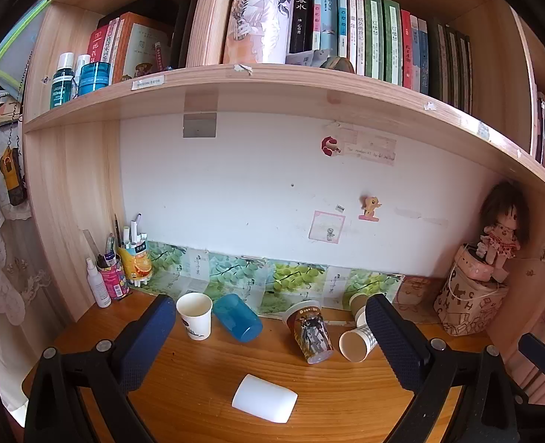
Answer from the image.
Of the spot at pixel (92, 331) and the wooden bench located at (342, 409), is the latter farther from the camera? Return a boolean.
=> false
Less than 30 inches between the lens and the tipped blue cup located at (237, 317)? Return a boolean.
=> true
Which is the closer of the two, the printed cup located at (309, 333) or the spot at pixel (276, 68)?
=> spot at pixel (276, 68)
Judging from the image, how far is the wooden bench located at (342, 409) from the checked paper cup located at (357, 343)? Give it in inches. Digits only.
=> 5.5
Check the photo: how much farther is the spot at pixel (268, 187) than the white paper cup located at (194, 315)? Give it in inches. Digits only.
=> 3.4
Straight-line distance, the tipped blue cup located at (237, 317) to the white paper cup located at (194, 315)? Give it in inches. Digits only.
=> 3.4
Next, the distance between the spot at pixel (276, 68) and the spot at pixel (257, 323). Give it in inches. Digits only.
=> 16.7
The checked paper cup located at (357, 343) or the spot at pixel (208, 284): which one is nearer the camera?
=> checked paper cup located at (357, 343)
